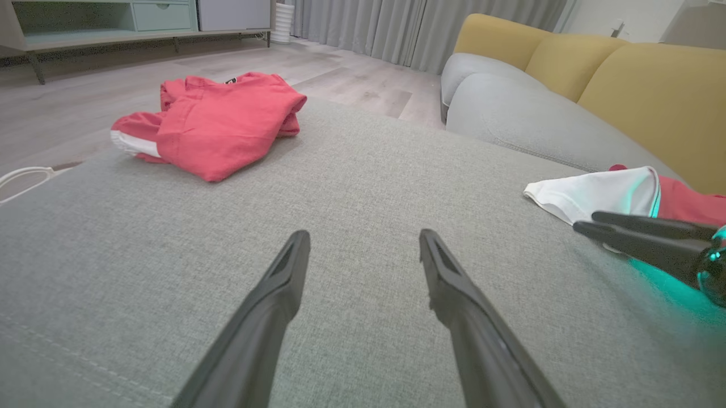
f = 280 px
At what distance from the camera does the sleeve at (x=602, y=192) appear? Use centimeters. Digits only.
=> 25.7
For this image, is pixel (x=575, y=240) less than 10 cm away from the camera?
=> no
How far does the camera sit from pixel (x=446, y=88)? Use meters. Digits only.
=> 1.823
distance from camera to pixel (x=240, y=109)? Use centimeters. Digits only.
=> 26.8
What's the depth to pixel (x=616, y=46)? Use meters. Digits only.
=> 1.264
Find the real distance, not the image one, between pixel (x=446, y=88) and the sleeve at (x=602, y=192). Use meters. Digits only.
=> 1.799
